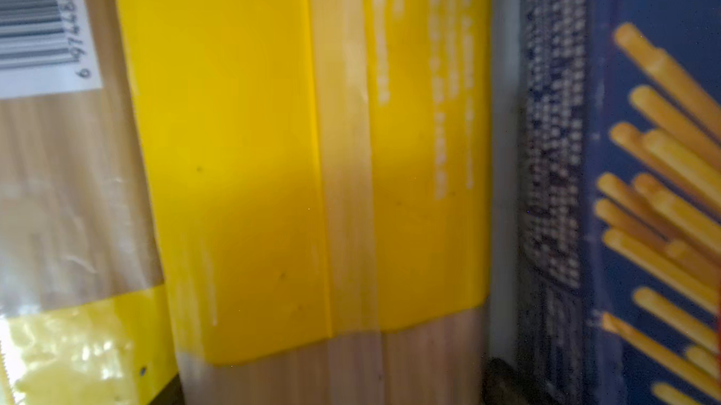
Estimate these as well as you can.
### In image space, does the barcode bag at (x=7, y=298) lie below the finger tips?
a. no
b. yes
a.

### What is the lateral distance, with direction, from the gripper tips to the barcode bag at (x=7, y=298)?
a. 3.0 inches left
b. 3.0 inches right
a.

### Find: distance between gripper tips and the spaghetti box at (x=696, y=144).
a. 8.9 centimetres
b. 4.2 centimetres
a.

